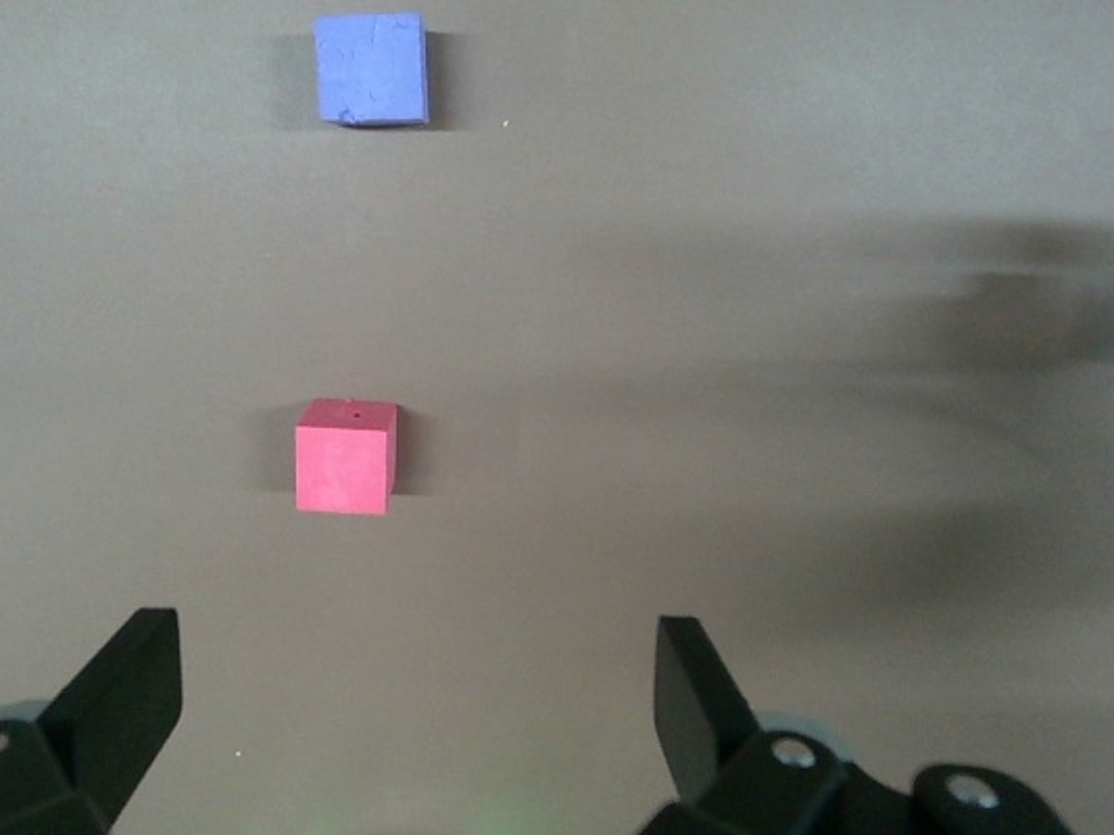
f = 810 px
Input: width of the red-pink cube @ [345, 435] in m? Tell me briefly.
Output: Width-wise, the red-pink cube @ [345, 435] comes in at 0.064 m.
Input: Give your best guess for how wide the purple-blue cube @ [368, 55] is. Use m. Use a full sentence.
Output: To grasp the purple-blue cube @ [368, 55], the gripper must open about 0.062 m.
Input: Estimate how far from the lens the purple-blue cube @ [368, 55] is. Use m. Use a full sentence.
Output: The image puts the purple-blue cube @ [368, 55] at a depth of 0.467 m.
